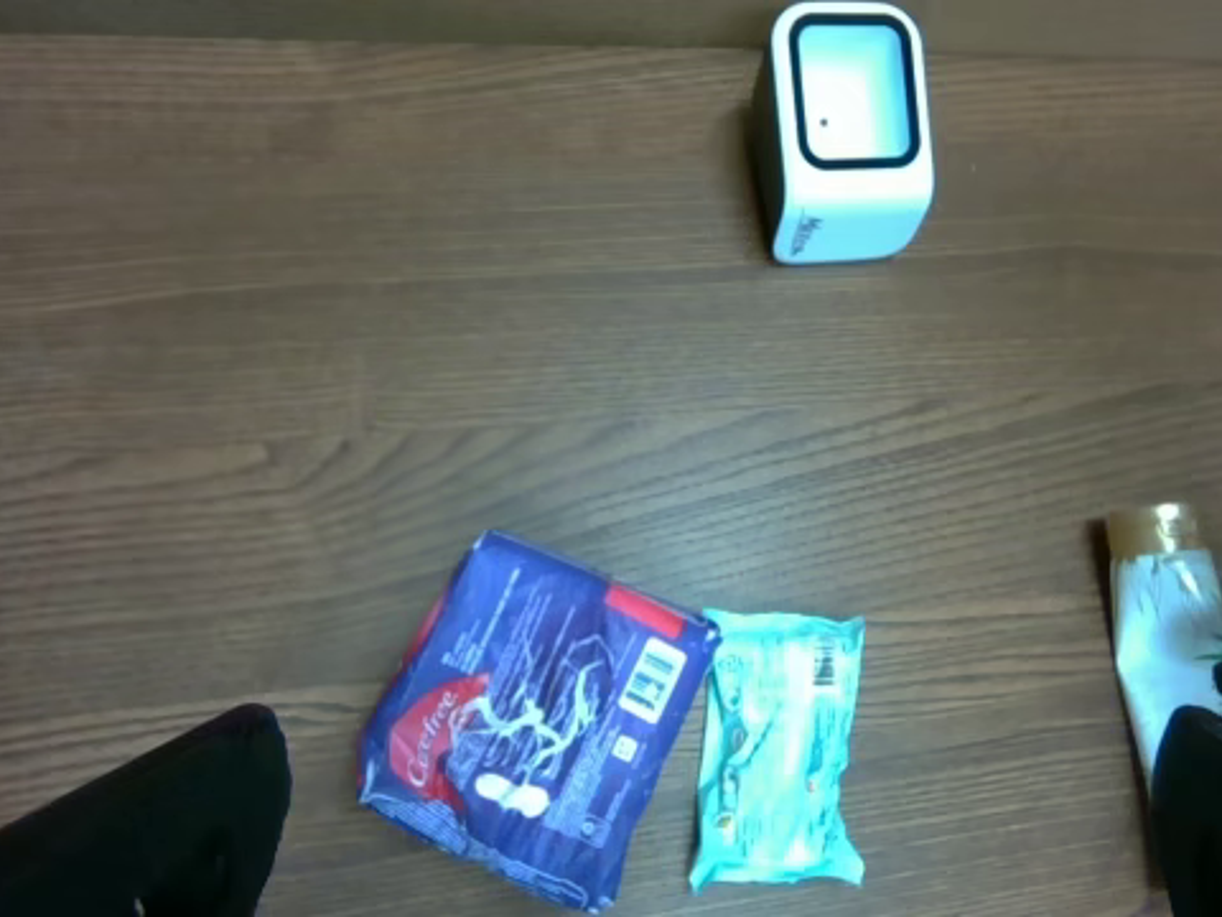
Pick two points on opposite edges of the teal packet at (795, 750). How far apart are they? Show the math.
True size ≈ 6.8 cm
Edges: (703, 750), (846, 750)
Apparent size = 846 - 703 = 143 px
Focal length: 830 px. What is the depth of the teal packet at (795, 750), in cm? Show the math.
Depth = focal length * true size / apparent size = 830 * 6.8 / 143 = 39.5 cm
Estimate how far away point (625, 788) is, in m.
0.343
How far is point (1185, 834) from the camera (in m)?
0.080
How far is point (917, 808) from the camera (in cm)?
41.9
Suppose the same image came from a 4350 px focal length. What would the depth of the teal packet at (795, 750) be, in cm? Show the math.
Depth = focal length * true size / apparent size = 4350 * 6.8 / 143 = 206.9 cm
